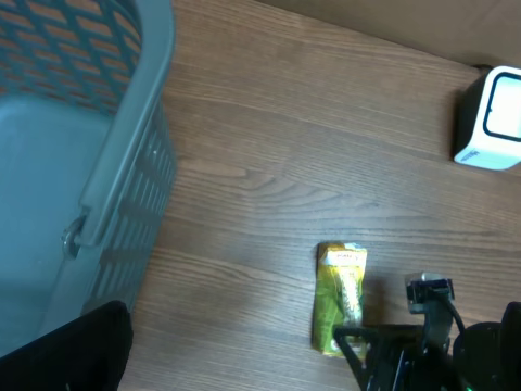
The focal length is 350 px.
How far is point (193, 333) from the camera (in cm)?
42.6
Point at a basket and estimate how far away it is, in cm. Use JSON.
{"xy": [67, 159], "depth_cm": 42.8}
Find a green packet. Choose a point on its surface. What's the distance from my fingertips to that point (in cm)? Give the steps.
Where the fingertips would meet: pixel (306, 321), depth: about 9.5 cm
Green packet: pixel (338, 310), depth: about 42.3 cm
Ahead = object depth - fingertip depth = 42.3 - 9.5 = 32.8 cm
Right of the fingertips: about 3.4 cm
Down from the fingertips: about 10.2 cm
Distance = sqrt(ahead^2 + right^2 + down^2) = sqrt(32.8^2 + 3.4^2 + 10.2^2) = 34.5 cm
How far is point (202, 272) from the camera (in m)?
0.440
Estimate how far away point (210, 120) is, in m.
0.475
